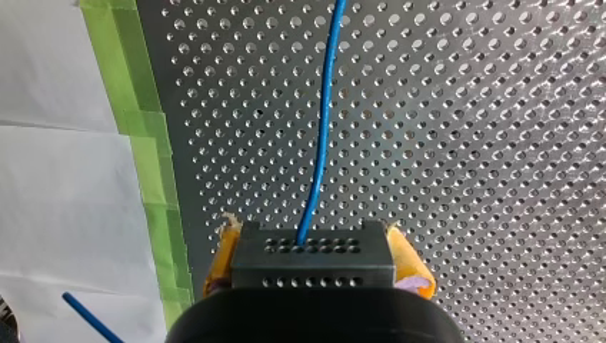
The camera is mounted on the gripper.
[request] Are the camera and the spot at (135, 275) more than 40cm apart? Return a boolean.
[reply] True
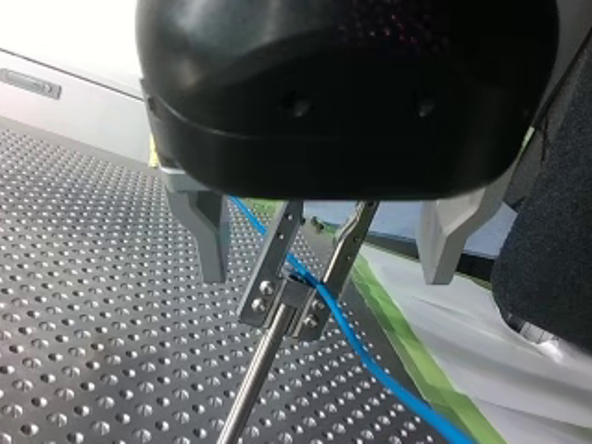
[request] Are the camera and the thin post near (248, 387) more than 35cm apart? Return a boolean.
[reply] False
